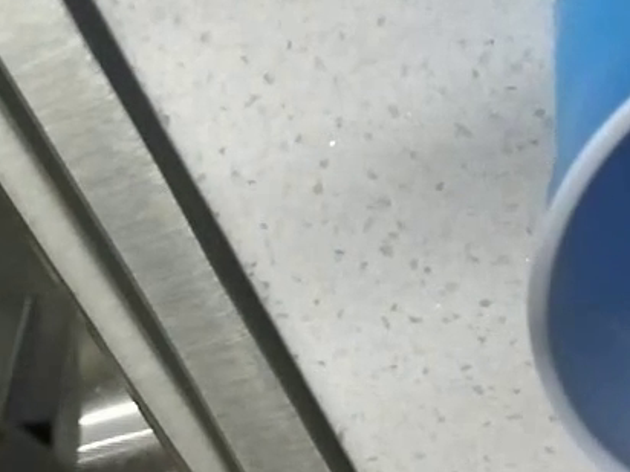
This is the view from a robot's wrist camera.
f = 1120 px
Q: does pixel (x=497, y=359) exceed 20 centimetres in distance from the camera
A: Yep
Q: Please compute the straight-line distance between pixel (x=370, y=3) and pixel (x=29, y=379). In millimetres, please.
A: Around 158 millimetres, point to point.
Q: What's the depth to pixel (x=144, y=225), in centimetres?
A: 29 centimetres from the camera.
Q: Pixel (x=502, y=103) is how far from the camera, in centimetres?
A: I'd say 28 centimetres.
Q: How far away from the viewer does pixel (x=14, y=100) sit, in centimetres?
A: Depth: 28 centimetres.
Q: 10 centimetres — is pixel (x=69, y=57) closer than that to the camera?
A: Nope
